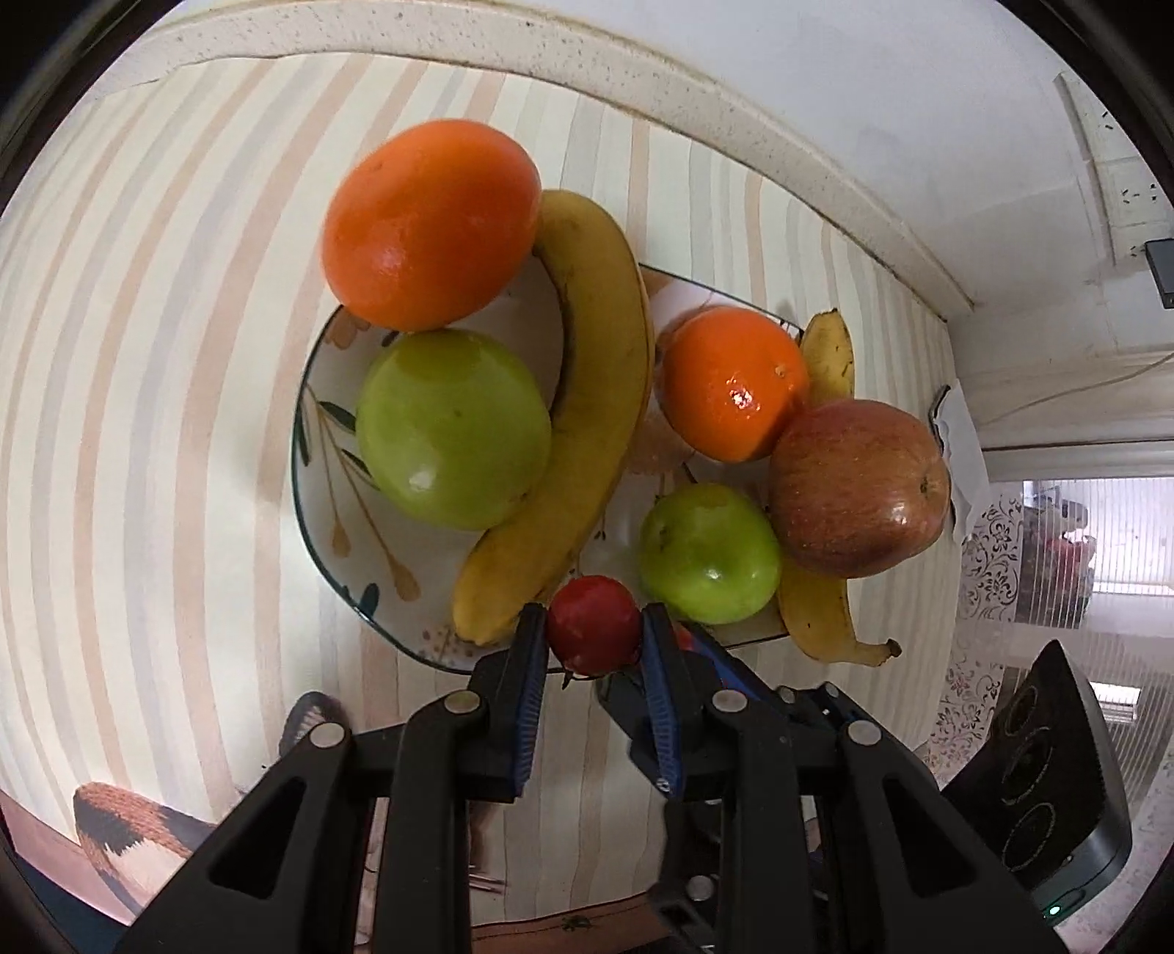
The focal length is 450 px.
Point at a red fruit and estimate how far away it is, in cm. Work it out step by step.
Location: (593, 632)
Edges: (594, 575), (594, 678)
Size in the image = 678 - 575 = 103 px
Physical size ≈ 2.7 cm
Distance = focal length × physical size / size in the image = 450 × 2.7 / 103 = 11.8 cm
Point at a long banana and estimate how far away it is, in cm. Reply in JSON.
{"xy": [580, 412], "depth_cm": 14.3}
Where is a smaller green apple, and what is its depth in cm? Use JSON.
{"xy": [709, 551], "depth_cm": 14.4}
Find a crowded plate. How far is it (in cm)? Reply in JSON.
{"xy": [312, 507], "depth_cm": 11.8}
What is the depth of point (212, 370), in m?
0.121
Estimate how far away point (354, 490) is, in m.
0.132
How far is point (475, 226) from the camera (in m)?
0.088
